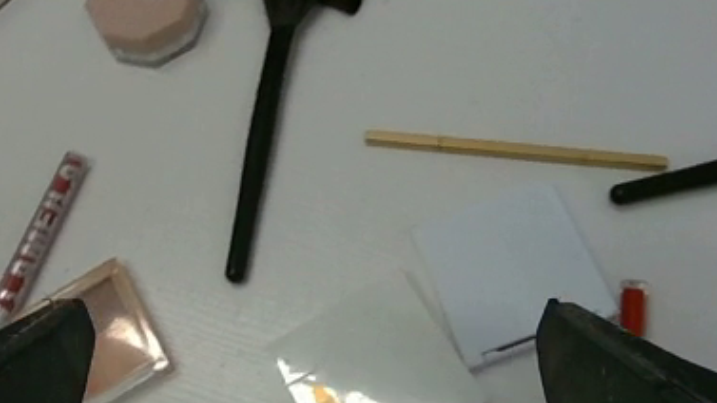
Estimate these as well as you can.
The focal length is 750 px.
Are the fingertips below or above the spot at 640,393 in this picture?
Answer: Above.
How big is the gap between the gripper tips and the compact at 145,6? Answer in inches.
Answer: Roughly 12.8 inches.
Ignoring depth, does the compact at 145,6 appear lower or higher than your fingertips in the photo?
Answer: Higher.
